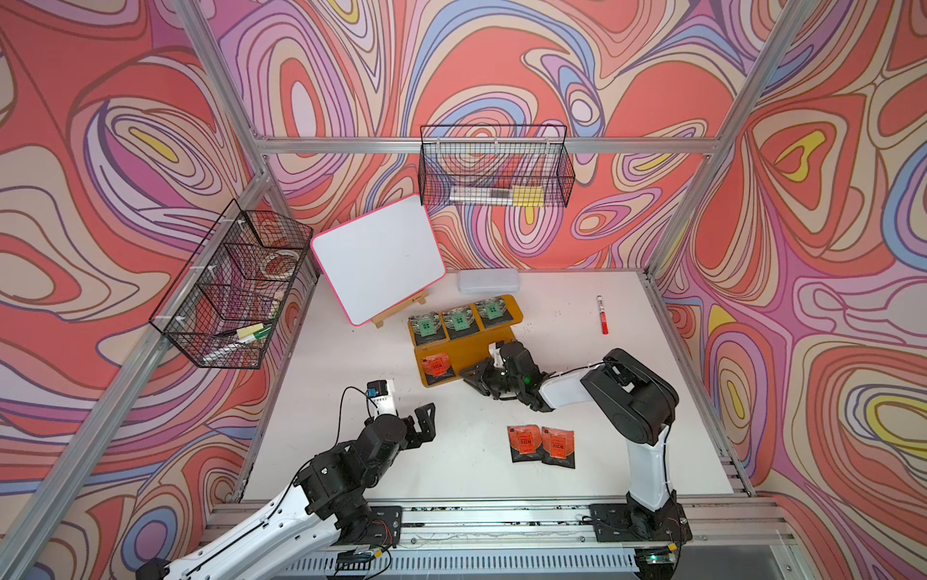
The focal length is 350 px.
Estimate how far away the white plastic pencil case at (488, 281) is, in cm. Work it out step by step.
True size ≈ 21.1 cm
Edges: (457, 281), (520, 281)
Size in the image = 520 - 457 = 63 px
Distance from the camera = focal length × true size / size in the image = 350 × 21.1 / 63 = 117.2 cm
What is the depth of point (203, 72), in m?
0.753
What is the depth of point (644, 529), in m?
0.654
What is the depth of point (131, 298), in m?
0.588
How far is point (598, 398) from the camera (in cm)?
55.4
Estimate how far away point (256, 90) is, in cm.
82.0
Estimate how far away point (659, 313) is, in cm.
113.8
